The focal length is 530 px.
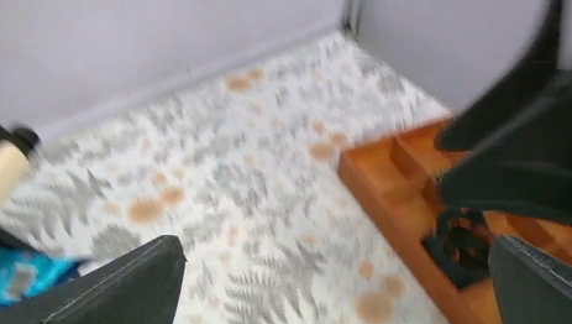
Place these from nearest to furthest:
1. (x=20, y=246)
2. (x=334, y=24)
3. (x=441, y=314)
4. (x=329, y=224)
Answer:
1. (x=20, y=246)
2. (x=441, y=314)
3. (x=329, y=224)
4. (x=334, y=24)

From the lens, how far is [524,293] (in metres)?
0.12

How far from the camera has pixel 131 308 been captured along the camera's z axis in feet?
0.38

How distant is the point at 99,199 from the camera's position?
2.330 ft

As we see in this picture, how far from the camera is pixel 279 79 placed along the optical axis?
0.91 meters

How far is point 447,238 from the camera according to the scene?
2.014 ft

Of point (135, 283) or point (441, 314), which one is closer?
point (135, 283)

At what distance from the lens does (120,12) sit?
0.76 m

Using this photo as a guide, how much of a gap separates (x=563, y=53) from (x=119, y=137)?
2.071 ft

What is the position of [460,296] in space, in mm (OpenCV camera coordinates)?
(195, 150, 570)

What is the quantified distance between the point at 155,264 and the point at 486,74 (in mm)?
856

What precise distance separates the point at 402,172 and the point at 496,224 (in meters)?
0.15

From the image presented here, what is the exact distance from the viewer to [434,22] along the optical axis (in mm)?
924

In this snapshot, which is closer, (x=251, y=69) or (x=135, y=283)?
(x=135, y=283)

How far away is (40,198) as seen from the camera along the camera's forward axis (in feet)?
2.32

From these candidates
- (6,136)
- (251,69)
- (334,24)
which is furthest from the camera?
(334,24)

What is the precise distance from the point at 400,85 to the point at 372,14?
197mm

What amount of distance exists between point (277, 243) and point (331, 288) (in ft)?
0.30

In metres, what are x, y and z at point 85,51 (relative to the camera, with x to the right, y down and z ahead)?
(-0.269, -0.150, 0.761)

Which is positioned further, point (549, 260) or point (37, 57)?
point (37, 57)

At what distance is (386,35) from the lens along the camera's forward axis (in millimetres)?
1031

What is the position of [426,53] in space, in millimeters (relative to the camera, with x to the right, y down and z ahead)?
(263, -201, 968)

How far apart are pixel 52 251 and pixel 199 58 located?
39.1 cm
